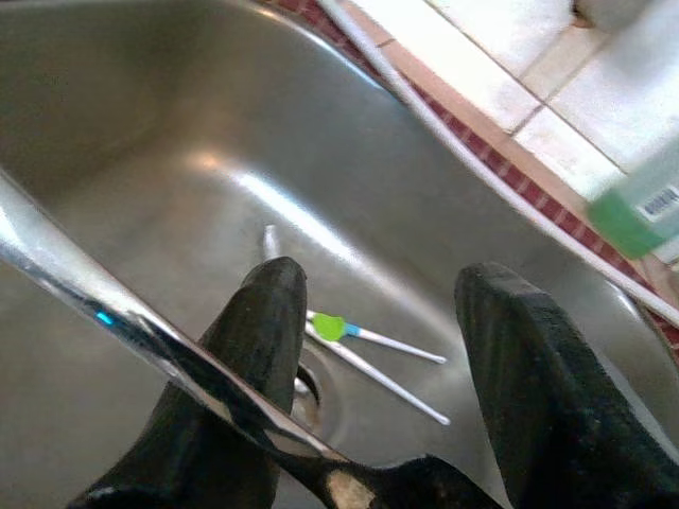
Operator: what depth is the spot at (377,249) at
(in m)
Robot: 0.373 m
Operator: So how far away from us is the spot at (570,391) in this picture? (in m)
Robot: 0.057 m
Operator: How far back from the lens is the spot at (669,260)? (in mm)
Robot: 383 mm
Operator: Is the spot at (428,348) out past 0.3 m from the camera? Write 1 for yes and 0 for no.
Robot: 1
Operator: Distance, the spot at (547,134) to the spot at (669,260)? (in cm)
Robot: 16.2 cm
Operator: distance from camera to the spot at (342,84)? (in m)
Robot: 0.308 m
